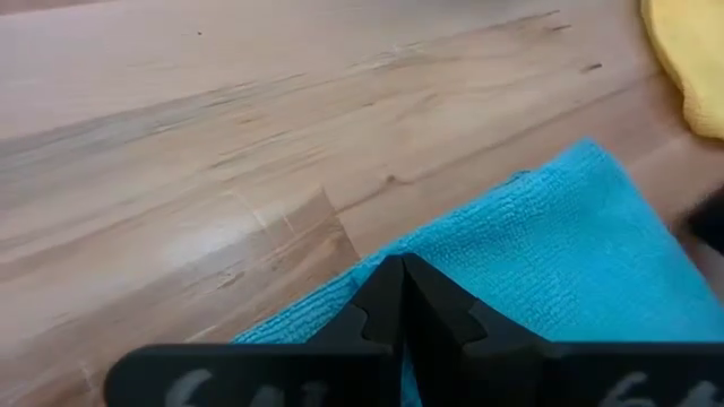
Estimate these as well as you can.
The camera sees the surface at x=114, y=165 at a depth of 104 mm.
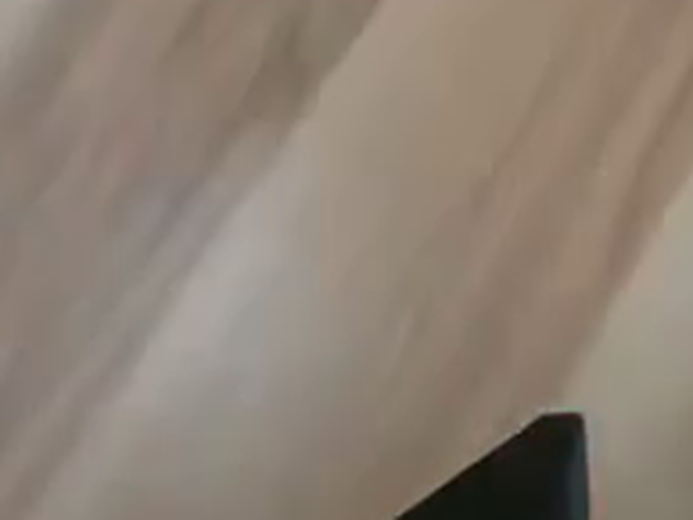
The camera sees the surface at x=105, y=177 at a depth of 145 mm.
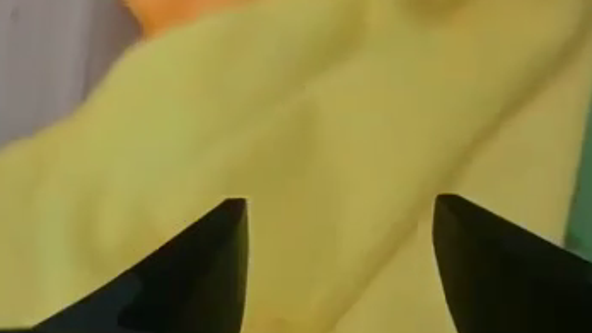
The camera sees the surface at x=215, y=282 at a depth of 80 mm.
